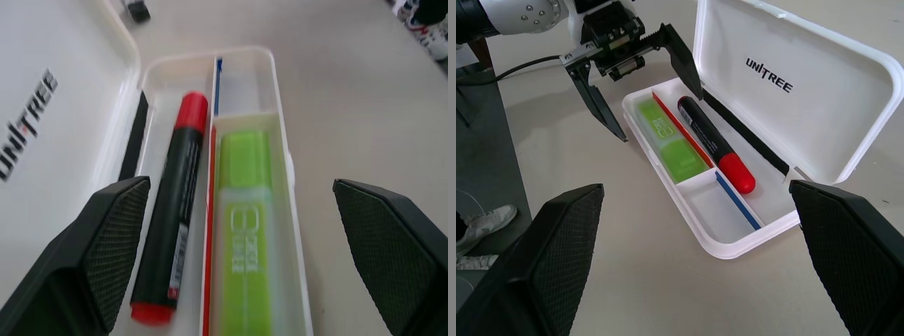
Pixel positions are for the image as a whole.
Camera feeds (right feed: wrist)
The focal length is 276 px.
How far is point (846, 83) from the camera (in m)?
0.161
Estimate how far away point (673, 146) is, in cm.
24.7
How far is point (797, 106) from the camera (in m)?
0.201
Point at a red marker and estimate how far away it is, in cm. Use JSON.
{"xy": [714, 143], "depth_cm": 23.7}
